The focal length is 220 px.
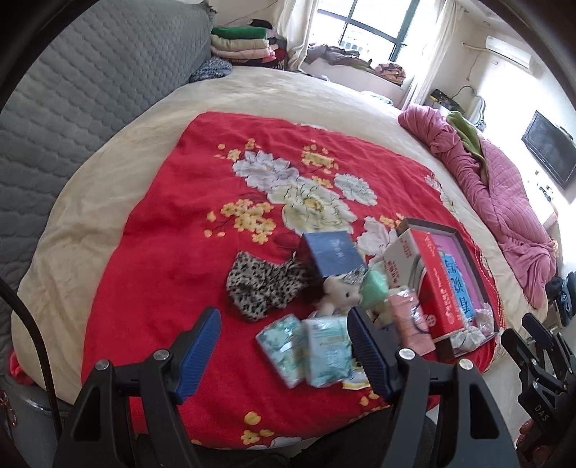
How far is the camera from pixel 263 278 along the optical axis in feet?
0.952

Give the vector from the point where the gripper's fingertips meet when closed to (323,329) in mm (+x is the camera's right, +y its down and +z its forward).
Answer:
(41, 49, 93)

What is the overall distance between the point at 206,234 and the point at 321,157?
36.8 cm

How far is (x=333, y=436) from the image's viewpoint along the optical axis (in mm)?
235

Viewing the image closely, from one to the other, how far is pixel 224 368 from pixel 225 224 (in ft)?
0.723

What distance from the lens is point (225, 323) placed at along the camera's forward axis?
0.258m

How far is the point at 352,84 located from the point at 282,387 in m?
3.154

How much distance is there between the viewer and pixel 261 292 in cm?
27.8

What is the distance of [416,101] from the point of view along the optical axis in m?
2.053

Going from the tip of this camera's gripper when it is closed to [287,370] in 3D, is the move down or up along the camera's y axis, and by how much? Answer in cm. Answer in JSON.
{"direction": "down", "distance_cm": 9.9}

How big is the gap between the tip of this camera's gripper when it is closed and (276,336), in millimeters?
131

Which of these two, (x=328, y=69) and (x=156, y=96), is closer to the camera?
(x=156, y=96)

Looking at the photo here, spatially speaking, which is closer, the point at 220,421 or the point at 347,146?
the point at 220,421

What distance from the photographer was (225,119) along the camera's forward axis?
0.520m

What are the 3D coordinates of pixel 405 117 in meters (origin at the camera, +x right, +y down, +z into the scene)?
(0.700, -0.787, 0.976)

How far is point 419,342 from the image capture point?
0.234m

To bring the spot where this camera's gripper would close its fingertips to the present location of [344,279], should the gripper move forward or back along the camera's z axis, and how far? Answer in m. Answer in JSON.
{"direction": "forward", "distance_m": 0.122}

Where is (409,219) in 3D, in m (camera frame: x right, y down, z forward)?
(0.271, -0.071, 0.426)

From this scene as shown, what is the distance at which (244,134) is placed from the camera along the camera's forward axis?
51.2 centimetres

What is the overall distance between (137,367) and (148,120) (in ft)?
2.477

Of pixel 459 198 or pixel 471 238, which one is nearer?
pixel 471 238

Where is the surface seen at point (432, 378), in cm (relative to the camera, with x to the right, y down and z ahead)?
(5.8, 5.0, 6.2)

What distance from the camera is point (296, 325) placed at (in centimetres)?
25.9

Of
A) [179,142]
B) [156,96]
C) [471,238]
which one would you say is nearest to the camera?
[179,142]

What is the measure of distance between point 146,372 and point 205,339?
0.117 ft

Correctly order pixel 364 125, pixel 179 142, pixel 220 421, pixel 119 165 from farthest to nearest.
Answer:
1. pixel 364 125
2. pixel 179 142
3. pixel 119 165
4. pixel 220 421

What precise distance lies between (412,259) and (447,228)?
0.965ft
